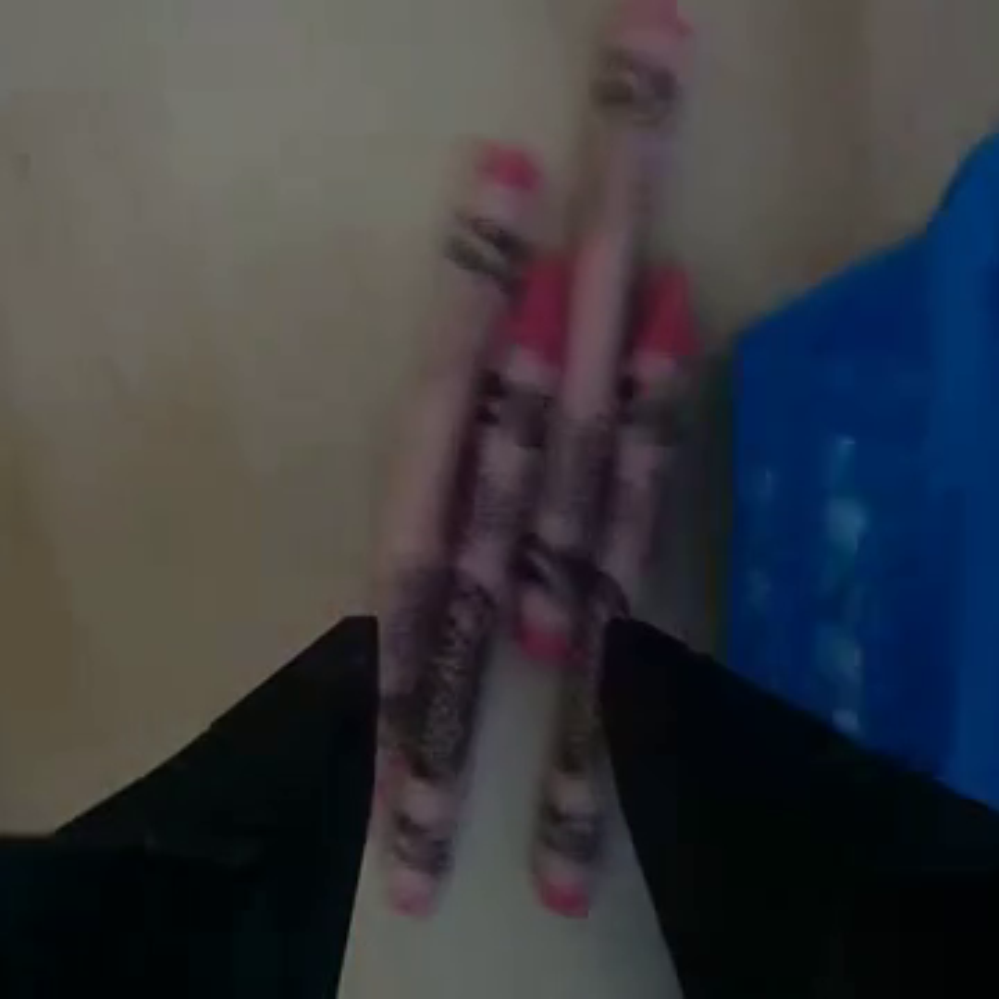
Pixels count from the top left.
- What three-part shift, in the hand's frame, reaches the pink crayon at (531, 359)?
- 0.004 m to the right, 0.034 m up and 0.017 m forward in the hand's frame.
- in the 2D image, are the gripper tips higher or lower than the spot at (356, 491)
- The gripper tips are lower in the 2D image.
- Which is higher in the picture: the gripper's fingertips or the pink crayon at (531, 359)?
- In the picture, the pink crayon at (531, 359) appears higher than the gripper's fingertips.
